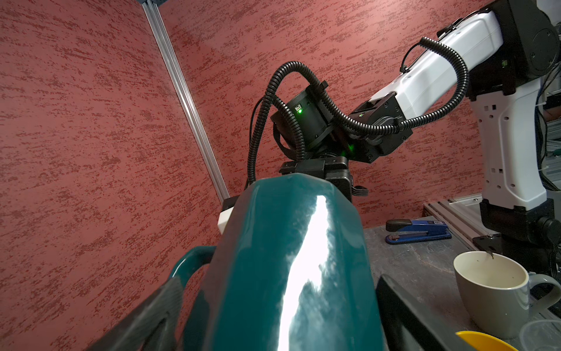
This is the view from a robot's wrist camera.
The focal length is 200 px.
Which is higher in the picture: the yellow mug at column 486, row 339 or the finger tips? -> In the picture, the finger tips appear higher than the yellow mug at column 486, row 339.
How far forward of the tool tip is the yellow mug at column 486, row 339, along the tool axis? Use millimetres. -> Looking down the gripper's axis, the fingertips are behind the yellow mug at column 486, row 339 by 67 millimetres.
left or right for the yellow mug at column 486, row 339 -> With the gripper as reference, the yellow mug at column 486, row 339 sits to the right.
